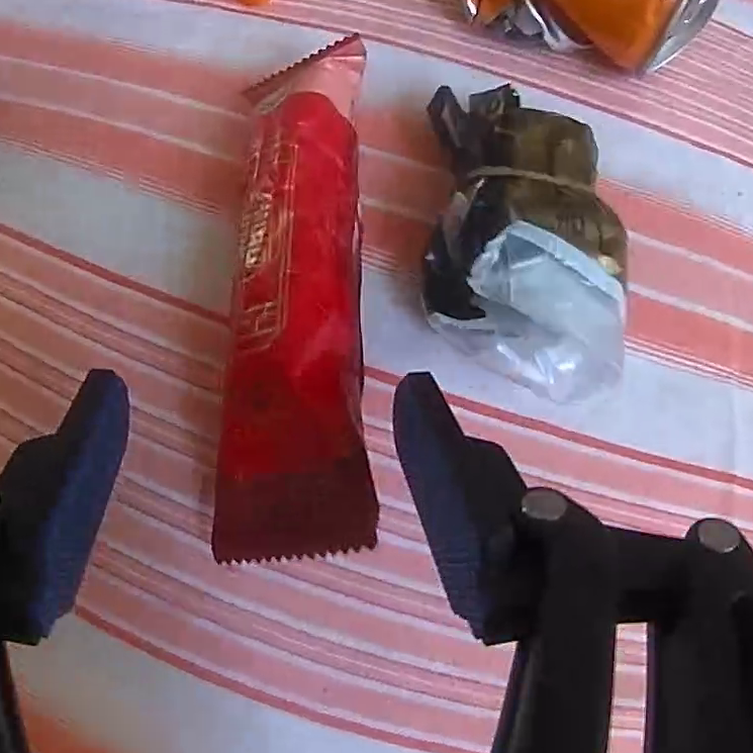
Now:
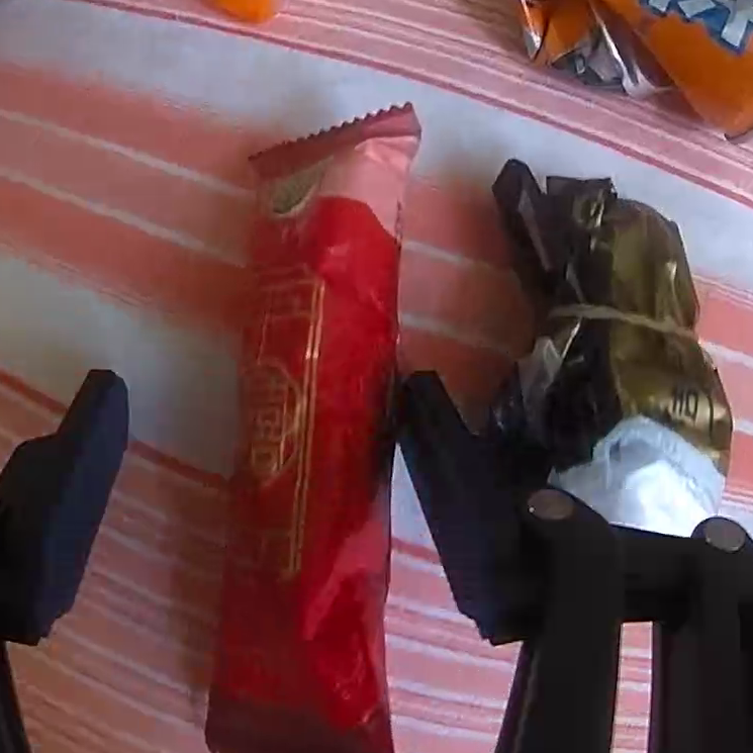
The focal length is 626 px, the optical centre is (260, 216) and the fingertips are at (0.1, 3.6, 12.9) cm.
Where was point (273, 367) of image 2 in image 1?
[260, 199]
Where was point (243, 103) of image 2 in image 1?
[244, 57]
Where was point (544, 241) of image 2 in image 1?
[458, 131]
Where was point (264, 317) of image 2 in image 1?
[253, 176]
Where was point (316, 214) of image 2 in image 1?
[289, 102]
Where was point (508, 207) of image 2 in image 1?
[437, 117]
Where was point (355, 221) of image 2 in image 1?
[318, 106]
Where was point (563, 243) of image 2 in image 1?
[474, 132]
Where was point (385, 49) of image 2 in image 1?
[356, 22]
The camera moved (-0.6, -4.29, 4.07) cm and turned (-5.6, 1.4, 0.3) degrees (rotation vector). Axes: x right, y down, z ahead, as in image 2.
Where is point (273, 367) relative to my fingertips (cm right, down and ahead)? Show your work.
Match in image 1: (260, 199)
Lens distortion: small
Without the rotation = (260, 199) rotated by (5.6, -1.4, -0.3) degrees = (244, 137)
Parallax in y = 137 − 367 = -230 px
Pixels from centre = 137 − 216 = -79 px
Depth = (focal length × move down − pixels from centre × move ahead) / parallax = (626 × (-4.29) − (-79) × 4.07) / (-230) = (-2685.54 − (-321.53)) / (-230) = -2364.01 / (-230) = 10.3 cm
Right of the camera = (x − centre x) × depth / focal length = (273 − 260) × 10.3 / 626 = 0.2 cm
Down from the camera = (y − centre y) × depth / focal length = (367 − 216) × 10.3 / 626 = 2.5 cm
From the fingertips = (right, down, depth) − fingertips = (0.2, 2.5, 10.3) − (0.1, 3.6, 12.9) = (0.1, -1.1, -2.6) cm
Between the fingers? maybe
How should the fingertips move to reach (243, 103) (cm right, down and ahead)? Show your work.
Match in image 1: (244, 57)
Lens distortion: small
Without the rotation = (244, 57) rotated by (5.6, -1.4, -0.3) degrees = (227, -10)
Parallax in y = -10 − 103 = -113 px
Pixels from centre = -10 − 216 = -226 px
Depth = (focal length × move down − pixels from centre × move ahead) / parallax = (626 × (-4.29) − (-226) × 4.07) / (-113) = (-2685.54 − (-919.82)) / (-113) = -1765.72 / (-113) = 15.6 cm
Right of the camera = (x − centre x) × depth / focal length = (243 − 260) × 15.6 / 626 = -0.4 cm
Down from the camera = (y − centre y) × depth / focal length = (103 − 216) × 15.6 / 626 = -2.8 cm
From the fingertips = (right, down, depth) − fingertips = (-0.4, -2.8, 15.6) − (0.1, 3.6, 12.9) = (-0.5, -6.4, 2.7) cm
Between the fingers? no
